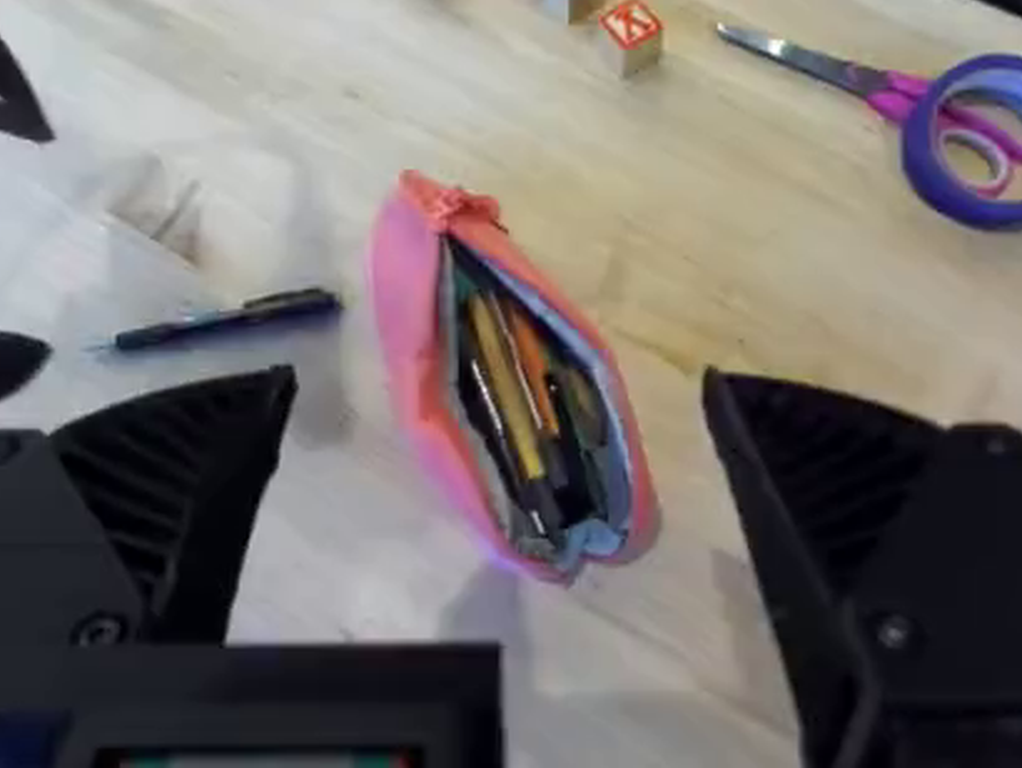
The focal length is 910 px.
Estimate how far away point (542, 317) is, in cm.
44.1
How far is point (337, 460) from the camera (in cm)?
50.3
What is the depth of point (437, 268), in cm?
45.1
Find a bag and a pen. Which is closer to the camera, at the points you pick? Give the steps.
Bag: pixel (509, 392), depth: about 47.0 cm
Pen: pixel (310, 302), depth: about 52.6 cm
Compare the depths: 47.0 < 52.6
Closer: bag
